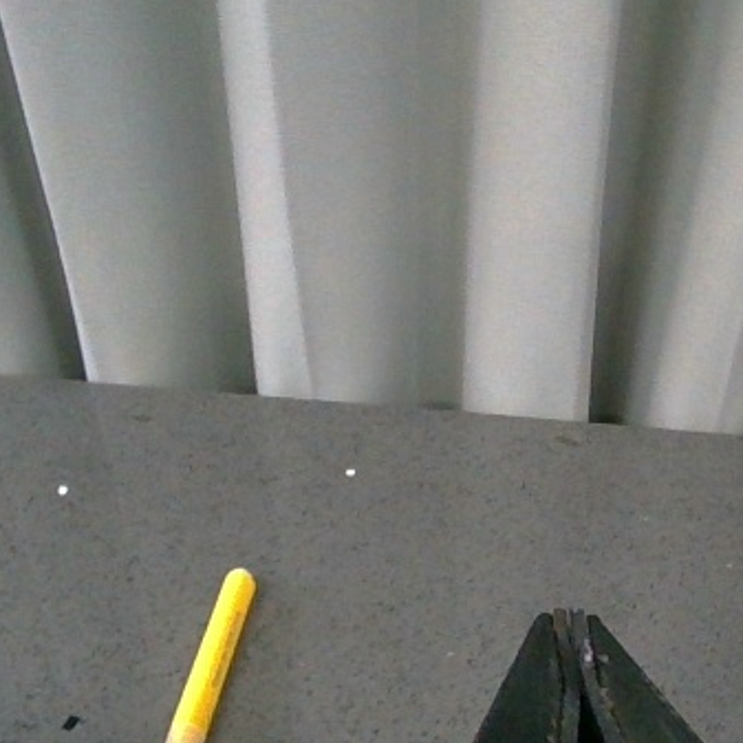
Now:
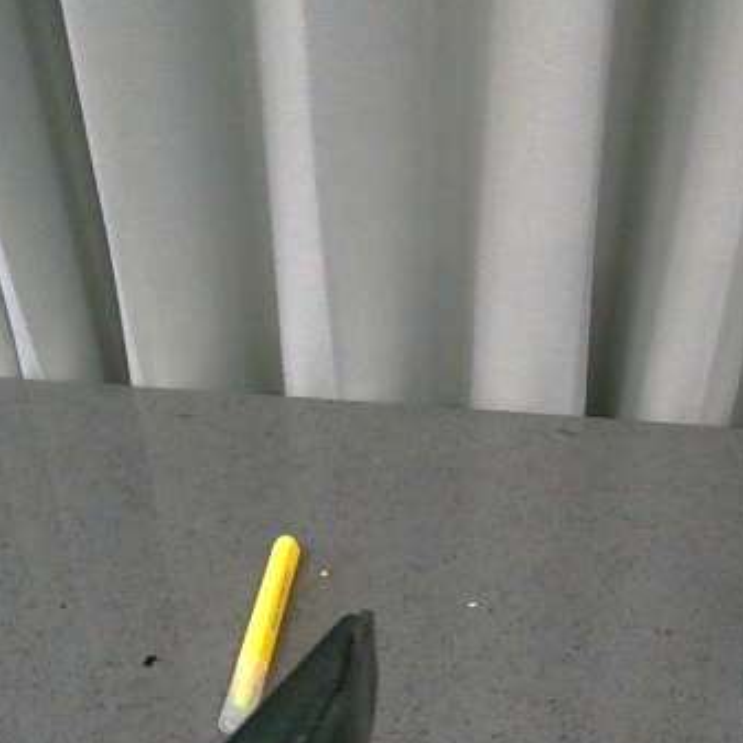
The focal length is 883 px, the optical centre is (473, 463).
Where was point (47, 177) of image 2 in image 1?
out of view
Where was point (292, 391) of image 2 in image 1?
[263, 389]
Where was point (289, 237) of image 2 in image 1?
[255, 219]
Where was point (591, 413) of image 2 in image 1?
[595, 417]
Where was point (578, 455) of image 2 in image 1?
[579, 468]
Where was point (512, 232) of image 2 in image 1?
[507, 216]
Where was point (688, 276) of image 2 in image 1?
[707, 268]
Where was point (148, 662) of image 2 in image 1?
[69, 724]
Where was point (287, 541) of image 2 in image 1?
[241, 574]
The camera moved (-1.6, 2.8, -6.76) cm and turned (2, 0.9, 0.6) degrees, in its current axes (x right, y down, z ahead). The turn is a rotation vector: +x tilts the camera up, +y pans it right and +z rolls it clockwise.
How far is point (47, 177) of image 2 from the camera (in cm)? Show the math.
In image 1: out of view, so can't triangulate
Estimated depth ≈ 61.7 cm
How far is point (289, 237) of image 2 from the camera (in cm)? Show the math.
In image 1: (255, 219)
Lens distortion: small
Without the rotation = (255, 219) rotated by (-2, -0.9, -0.6) degrees = (240, 253)
Shift in x = 240 - 289 = -49 px
Pixels from centre = 240 - 473 = -233 px
Depth = (focal length × move right - pixels from centre × move ahead) / shift = (883 × (-1.6) - (-233) × (-6.76)) / (-49) = (-1412.8 - 1575.08) / (-49) = -2987.88 / (-49) = 61.0 cm
